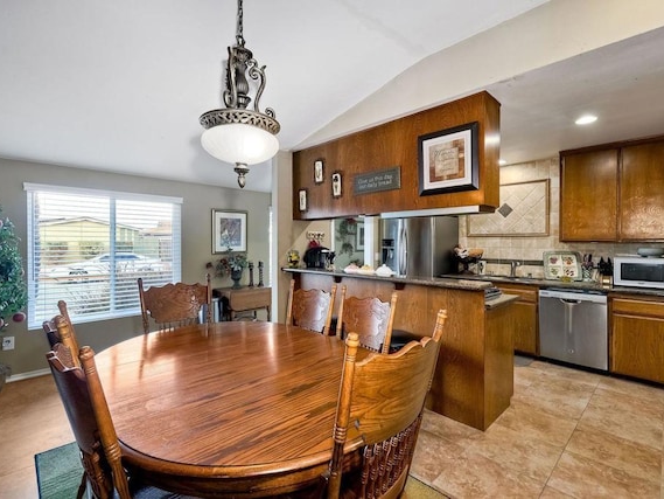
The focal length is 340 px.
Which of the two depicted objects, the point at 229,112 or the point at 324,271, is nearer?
the point at 229,112

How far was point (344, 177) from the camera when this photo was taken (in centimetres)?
335

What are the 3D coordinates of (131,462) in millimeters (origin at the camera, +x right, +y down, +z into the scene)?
(-530, 562, 903)

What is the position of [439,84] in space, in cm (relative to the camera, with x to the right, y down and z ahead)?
(79, -121, 247)

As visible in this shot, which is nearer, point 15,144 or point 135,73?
point 135,73

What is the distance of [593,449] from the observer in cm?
212

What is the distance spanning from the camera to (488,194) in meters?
2.37

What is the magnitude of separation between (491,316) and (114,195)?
4.06 meters

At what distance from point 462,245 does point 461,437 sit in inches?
123

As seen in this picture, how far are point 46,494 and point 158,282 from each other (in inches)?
105

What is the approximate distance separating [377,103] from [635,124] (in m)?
2.30

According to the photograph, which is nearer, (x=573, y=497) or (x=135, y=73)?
(x=573, y=497)

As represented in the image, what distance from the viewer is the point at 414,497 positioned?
1.75 m

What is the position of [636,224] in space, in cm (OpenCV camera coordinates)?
(308, -25, 335)

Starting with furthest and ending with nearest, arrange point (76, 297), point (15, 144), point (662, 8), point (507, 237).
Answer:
point (507, 237), point (76, 297), point (15, 144), point (662, 8)

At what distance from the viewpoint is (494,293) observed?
2.62 meters

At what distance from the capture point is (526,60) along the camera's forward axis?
6.64 feet

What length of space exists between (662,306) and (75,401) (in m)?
4.20

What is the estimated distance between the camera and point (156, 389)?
1294 mm

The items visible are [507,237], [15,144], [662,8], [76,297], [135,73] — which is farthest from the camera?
[507,237]

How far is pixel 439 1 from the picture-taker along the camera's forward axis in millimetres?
2001

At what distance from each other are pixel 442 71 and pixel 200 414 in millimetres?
2590

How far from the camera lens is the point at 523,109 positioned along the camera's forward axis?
103 inches
